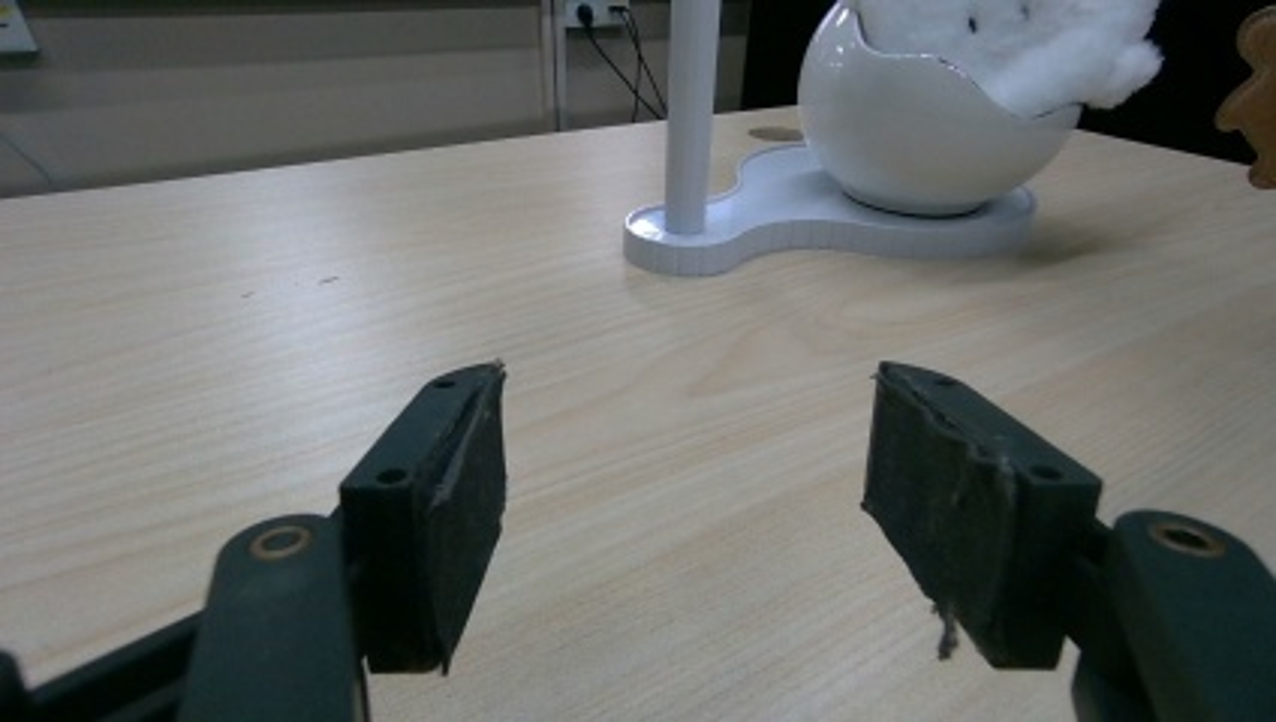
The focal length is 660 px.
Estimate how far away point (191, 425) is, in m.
0.201
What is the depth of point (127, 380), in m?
0.220
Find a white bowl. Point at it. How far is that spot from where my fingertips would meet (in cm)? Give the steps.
Where the fingertips would meet: at (693, 404), depth: about 11.4 cm
White bowl: at (922, 148), depth: about 29.5 cm
Forward = object depth - fingertip depth = 29.5 - 11.4 = 18.1 cm
Right of the fingertips: about 12.0 cm
Down from the fingertips: about -10.4 cm
Distance = sqrt(forward^2 + right^2 + down^2) = sqrt(18.1^2 + 12.0^2 + (-10.4)^2) = 24.1 cm
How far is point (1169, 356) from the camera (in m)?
0.249
